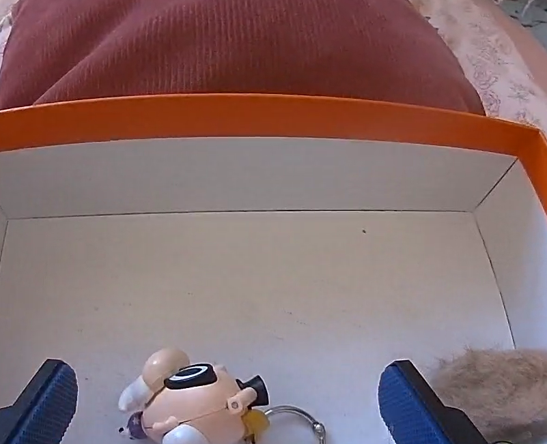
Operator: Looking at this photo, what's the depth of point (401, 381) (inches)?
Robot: The depth is 3.7 in.
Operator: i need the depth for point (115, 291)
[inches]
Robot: The depth is 7.0 in.
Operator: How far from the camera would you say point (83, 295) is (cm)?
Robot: That's 17.4 cm.
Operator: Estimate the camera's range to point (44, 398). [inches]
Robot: Looks like 3.2 in.
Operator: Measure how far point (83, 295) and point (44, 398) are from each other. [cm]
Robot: Roughly 10.0 cm.
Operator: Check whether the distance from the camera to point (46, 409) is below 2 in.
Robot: no
